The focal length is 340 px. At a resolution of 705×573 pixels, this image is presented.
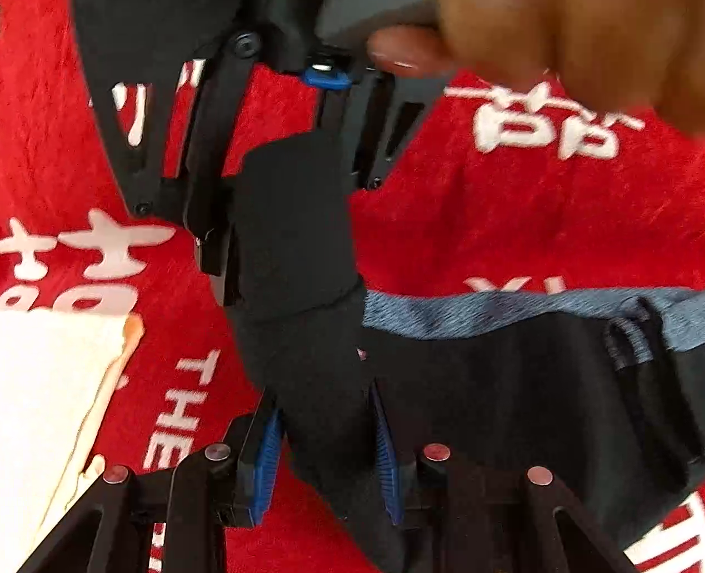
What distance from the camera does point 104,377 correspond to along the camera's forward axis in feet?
0.759

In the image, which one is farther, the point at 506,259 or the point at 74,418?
the point at 506,259

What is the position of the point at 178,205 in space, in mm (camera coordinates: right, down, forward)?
(-59, -28, 104)

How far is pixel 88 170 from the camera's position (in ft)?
0.905

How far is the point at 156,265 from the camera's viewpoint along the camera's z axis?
1.113ft

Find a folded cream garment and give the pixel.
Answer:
[3, 392]

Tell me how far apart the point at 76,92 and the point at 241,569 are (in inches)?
17.49

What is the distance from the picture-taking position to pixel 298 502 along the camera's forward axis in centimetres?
18.1

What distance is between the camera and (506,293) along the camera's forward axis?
0.273 m

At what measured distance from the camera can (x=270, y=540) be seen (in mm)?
162

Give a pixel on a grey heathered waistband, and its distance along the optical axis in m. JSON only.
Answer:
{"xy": [536, 302], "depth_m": 0.261}

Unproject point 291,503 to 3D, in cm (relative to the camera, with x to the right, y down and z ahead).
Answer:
(-3.6, 13.5, 18.0)

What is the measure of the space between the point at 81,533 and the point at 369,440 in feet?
0.296

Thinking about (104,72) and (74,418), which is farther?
(74,418)

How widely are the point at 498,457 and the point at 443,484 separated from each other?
145 millimetres

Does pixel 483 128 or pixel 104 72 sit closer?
pixel 104 72

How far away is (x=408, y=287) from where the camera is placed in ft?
1.022

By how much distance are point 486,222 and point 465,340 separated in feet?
0.364

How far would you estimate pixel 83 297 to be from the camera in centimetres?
32.1
